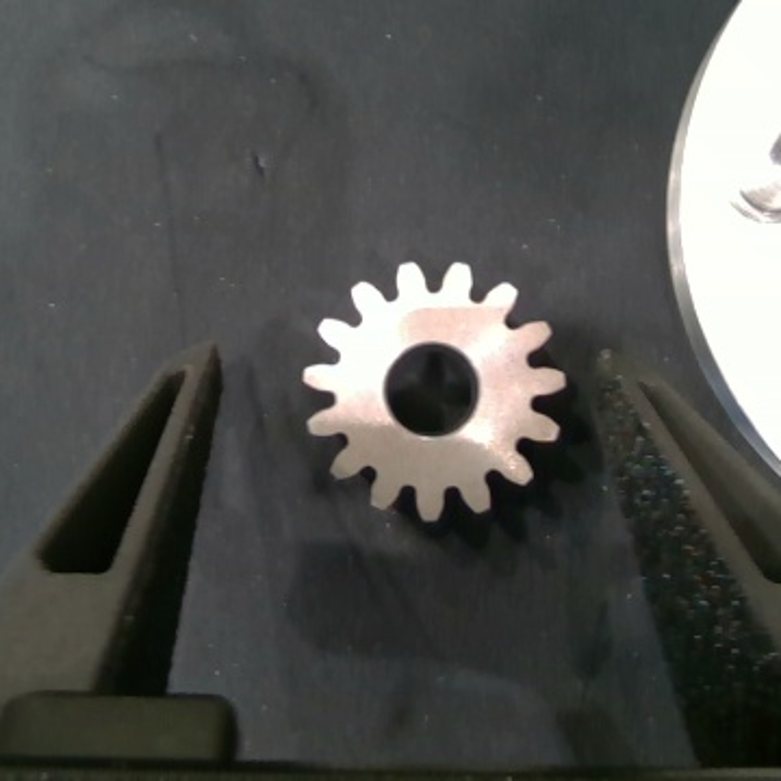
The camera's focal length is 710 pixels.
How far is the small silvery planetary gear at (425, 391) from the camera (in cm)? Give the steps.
Physical size: about 3.7 cm
Endpoints: (326, 391), (556, 391)
Size in the image = 556 - 326 = 230 px
Depth = focal length * physical size / size in the image = 710 * 3.7 / 230 = 11.4 cm
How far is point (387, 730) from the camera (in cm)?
14.0
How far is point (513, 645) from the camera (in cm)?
13.8
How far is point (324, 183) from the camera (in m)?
0.141
